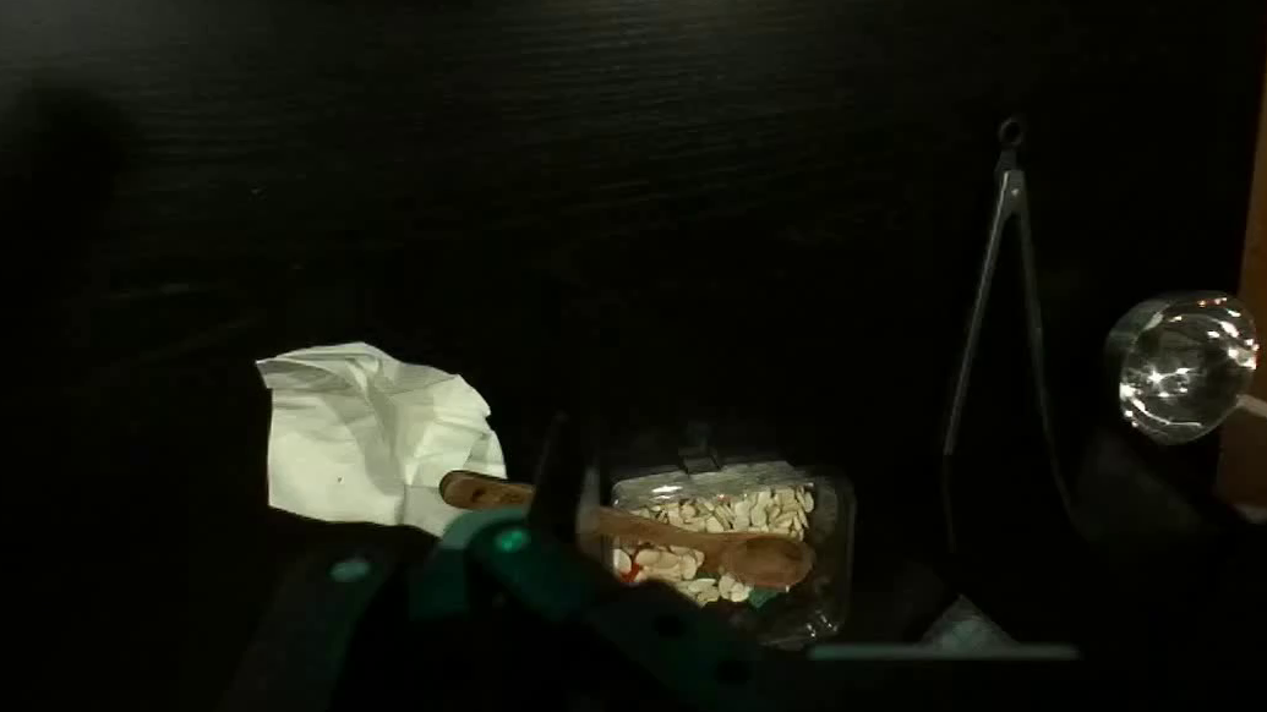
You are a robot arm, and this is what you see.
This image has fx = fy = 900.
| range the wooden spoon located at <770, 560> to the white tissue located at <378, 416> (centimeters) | 29.2 |
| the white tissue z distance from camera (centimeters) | 55.2 |
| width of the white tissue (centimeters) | 14.6 |
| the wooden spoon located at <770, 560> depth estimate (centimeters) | 65.0 |
